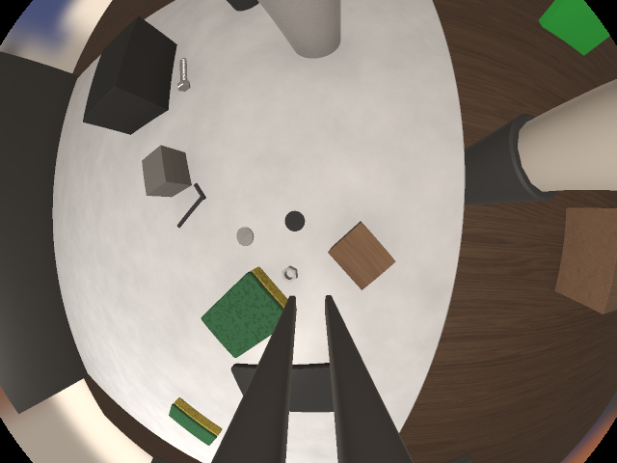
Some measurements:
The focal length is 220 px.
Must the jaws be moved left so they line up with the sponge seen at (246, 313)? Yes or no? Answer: Yes.
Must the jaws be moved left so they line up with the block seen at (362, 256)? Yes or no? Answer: No.
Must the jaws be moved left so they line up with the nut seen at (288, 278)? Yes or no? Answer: Yes.
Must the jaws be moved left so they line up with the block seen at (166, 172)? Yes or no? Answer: Yes.
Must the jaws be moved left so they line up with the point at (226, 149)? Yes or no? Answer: Yes.
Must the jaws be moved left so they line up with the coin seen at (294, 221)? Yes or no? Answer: Yes.
